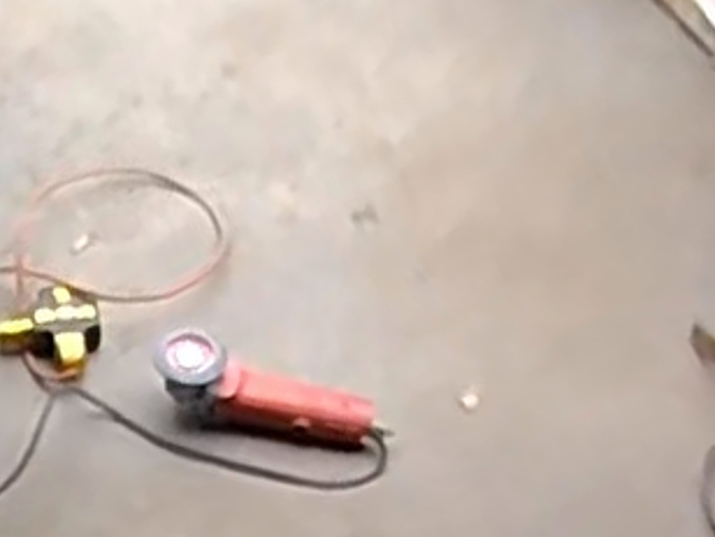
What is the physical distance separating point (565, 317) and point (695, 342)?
0.190 m

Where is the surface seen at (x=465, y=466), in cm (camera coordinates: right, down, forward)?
(13.1, 24.1, 181.3)

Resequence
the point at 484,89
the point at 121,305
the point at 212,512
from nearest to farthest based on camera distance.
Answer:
the point at 212,512
the point at 121,305
the point at 484,89

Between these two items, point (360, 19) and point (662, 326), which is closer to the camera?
point (662, 326)

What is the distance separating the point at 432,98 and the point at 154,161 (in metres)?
0.493

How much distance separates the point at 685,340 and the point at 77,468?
2.669ft

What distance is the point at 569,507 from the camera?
1782mm

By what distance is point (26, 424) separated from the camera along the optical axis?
1.749m

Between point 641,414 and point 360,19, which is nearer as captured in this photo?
point 641,414

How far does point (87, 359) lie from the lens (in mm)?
1826

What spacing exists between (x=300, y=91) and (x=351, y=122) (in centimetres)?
9.6

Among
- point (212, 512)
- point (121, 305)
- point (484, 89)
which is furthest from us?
point (484, 89)

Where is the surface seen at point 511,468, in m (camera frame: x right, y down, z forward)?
(0.187, 0.242, 1.807)

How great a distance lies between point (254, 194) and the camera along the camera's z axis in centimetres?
210.5

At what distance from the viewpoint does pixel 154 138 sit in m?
2.107

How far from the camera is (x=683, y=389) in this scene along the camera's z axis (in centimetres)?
191.8

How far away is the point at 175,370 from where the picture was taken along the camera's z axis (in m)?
1.778

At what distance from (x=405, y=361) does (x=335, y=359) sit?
95 mm

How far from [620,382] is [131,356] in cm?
61.9

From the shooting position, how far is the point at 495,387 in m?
1.896

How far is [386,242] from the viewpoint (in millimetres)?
2069

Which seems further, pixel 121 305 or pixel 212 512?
pixel 121 305

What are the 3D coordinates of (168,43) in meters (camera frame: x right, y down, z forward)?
(-0.294, -0.350, 2.288)
